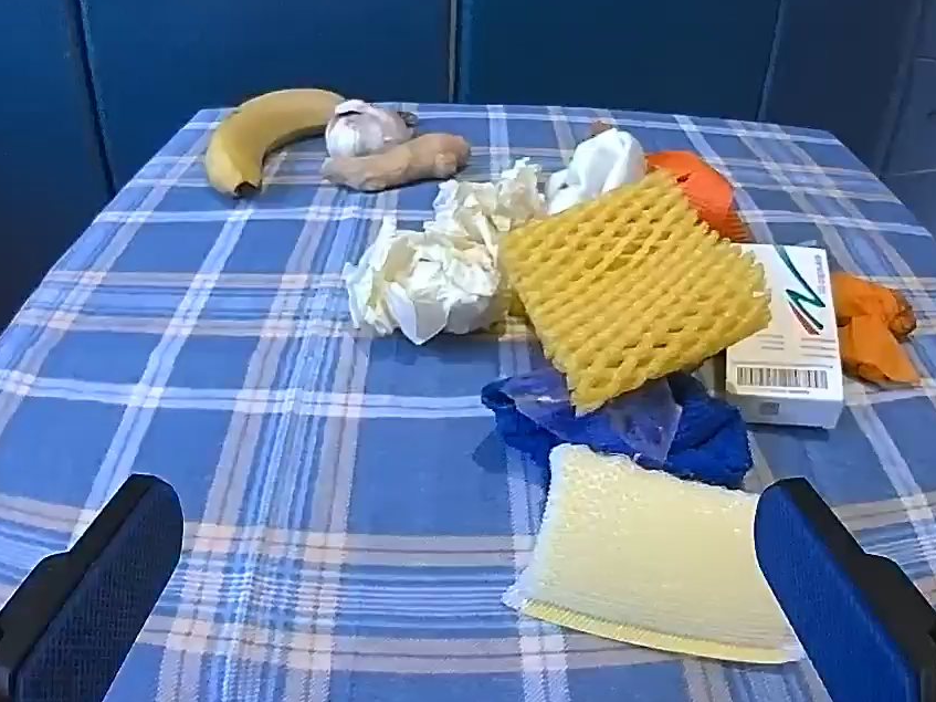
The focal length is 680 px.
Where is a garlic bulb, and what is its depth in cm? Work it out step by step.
Location: (364, 128)
Opposite edges: (326, 128), (413, 128)
Apparent size = 413 − 326 = 87 px
Physical size ≈ 5.6 cm
Distance = focal length × physical size / apparent size = 680 × 5.6 / 87 = 43.8 cm
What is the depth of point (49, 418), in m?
0.24
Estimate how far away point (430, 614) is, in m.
0.19
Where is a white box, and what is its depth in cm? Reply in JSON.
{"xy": [780, 378], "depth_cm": 24.7}
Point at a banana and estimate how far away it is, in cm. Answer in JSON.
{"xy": [271, 118], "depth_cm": 44.3}
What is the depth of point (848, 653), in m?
0.07
